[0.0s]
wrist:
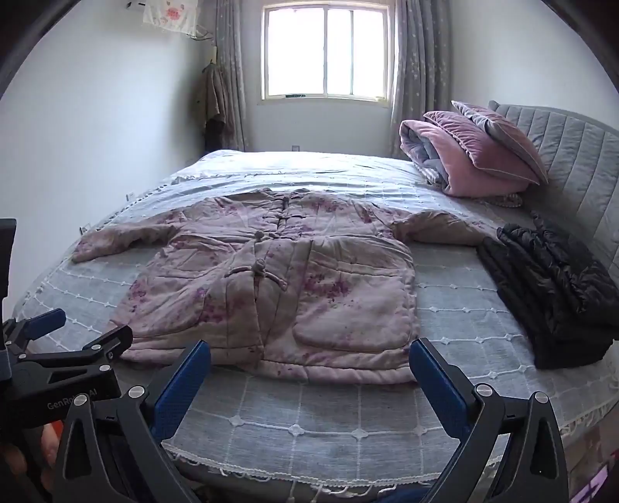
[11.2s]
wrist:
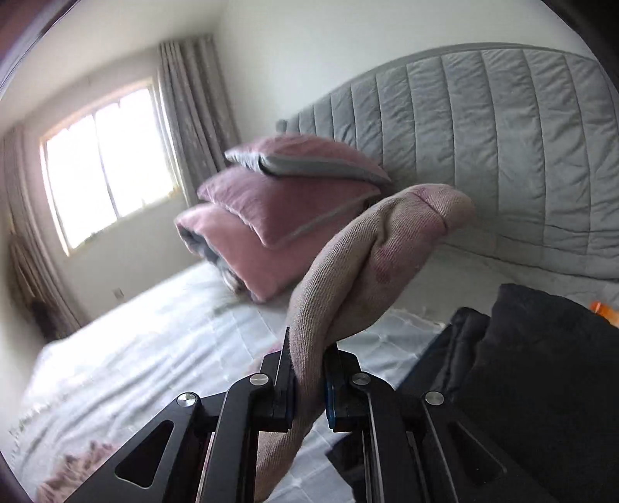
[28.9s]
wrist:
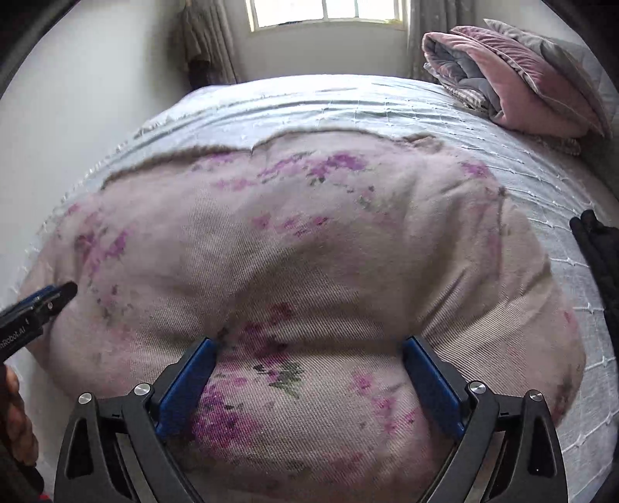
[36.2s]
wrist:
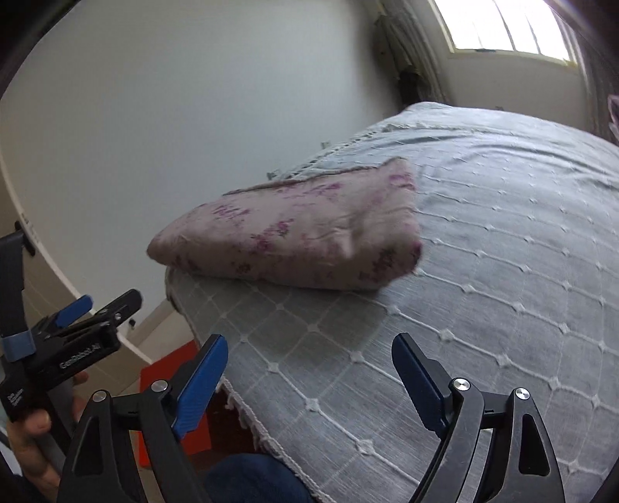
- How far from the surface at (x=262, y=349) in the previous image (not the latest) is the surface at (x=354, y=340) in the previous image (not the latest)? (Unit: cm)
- The distance is about 4.2 centimetres.
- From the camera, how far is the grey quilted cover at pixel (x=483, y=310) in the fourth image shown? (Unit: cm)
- 22.9 centimetres from the camera.
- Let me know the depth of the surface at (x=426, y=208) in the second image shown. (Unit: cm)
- 9.1 centimetres, roughly.
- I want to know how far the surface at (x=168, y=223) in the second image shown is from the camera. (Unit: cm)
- Around 203.6 centimetres.
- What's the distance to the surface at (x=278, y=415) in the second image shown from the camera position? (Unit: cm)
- The depth is 6.5 centimetres.
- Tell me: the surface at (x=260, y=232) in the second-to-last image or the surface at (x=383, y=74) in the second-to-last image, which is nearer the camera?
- The surface at (x=260, y=232) in the second-to-last image is nearer.
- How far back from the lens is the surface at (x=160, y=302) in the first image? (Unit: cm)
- 31.7 centimetres from the camera.
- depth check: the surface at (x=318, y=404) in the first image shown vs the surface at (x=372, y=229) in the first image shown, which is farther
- Looks like the surface at (x=372, y=229) in the first image shown.
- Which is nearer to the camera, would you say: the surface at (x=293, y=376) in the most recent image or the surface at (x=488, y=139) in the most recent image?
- Should be the surface at (x=293, y=376) in the most recent image.
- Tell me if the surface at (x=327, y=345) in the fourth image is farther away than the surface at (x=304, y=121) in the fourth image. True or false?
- False.
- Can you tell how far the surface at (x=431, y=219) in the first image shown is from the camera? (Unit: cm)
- Roughly 52.5 centimetres from the viewpoint.
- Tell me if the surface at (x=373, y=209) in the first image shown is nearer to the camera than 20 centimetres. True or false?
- False.
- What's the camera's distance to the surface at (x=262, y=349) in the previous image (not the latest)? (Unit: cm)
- It's 10.5 centimetres away.
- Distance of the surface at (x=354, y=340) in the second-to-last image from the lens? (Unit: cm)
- The surface at (x=354, y=340) in the second-to-last image sits about 10.3 centimetres away.
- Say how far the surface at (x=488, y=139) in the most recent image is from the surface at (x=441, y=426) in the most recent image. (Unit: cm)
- Best guess: 88.0 centimetres.
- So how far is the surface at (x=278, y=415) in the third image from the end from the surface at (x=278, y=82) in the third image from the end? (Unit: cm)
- I get 175.2 centimetres.
